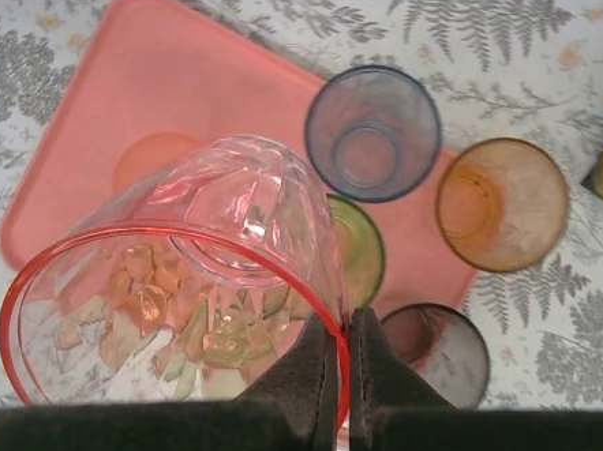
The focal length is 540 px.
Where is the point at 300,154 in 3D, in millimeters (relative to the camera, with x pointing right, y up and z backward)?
(0, 61, -466)

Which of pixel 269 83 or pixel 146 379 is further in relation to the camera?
pixel 269 83

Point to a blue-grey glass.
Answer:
(373,134)

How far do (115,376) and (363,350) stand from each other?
0.09 metres

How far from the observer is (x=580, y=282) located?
1.478 ft

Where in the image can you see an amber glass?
(502, 205)

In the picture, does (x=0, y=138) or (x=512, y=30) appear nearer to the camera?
(x=512, y=30)

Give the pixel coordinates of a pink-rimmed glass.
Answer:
(175, 290)

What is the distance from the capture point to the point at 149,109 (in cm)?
47.8

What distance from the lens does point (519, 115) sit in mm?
452

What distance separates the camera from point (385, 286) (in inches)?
18.22

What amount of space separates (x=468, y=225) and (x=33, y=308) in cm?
25.9

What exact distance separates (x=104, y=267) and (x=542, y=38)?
1.402ft

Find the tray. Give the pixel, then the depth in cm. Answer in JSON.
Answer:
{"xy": [120, 100], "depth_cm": 47.9}

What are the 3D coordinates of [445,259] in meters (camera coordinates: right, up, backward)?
(0.125, -0.030, -0.457)

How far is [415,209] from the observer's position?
459mm

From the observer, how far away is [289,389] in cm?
8.6

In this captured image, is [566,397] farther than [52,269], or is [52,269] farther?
[566,397]

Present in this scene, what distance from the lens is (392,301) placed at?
1.514 ft

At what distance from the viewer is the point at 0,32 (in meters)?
0.49

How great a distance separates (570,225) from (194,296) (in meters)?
0.38
